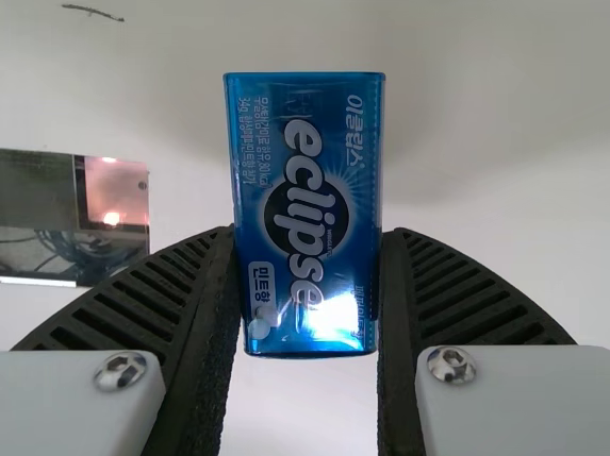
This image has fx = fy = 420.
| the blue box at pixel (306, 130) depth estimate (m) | 0.10 |
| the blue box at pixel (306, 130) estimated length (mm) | 71 |
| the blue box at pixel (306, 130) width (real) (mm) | 36 |
